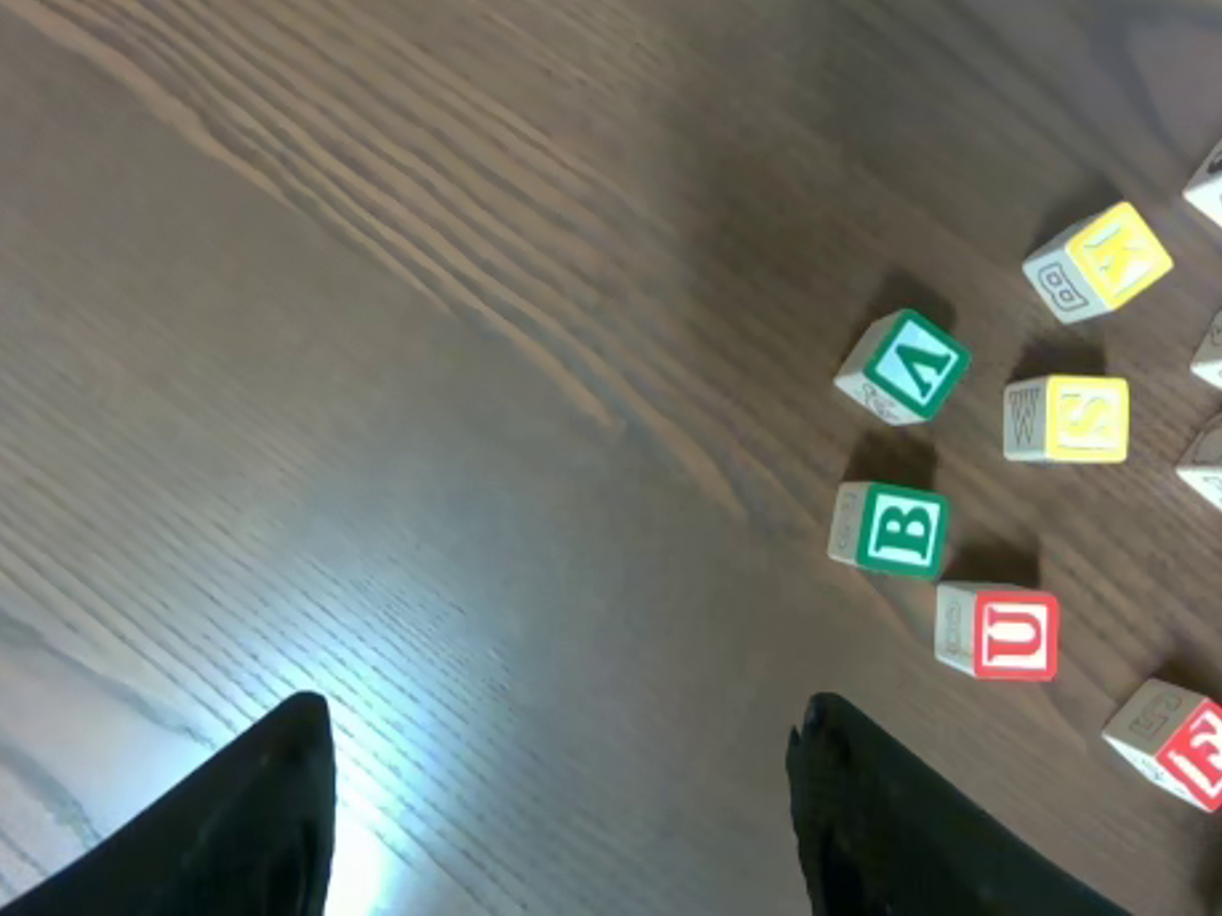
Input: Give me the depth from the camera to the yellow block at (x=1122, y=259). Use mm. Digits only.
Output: 310
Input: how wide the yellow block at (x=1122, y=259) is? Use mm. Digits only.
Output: 31
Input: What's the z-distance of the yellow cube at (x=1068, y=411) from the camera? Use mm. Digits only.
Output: 307
